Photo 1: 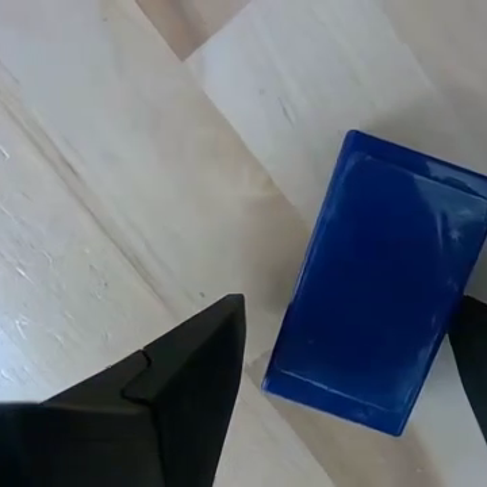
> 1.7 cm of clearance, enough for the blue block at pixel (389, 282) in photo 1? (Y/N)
N
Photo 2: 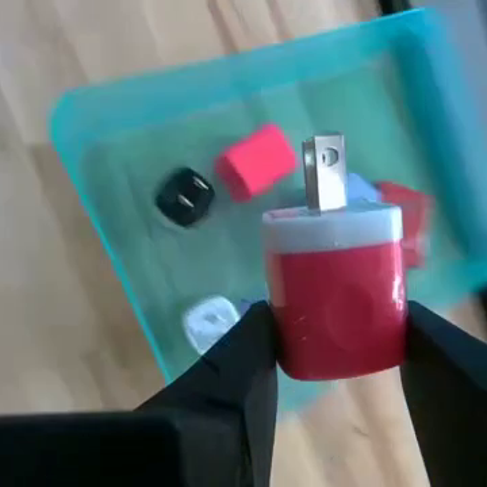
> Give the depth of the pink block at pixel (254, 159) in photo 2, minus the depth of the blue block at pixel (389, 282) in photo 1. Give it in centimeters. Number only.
17.1
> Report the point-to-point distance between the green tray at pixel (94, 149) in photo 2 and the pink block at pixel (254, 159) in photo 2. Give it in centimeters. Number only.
9.4
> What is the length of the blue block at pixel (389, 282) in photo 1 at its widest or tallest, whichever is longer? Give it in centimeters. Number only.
5.7
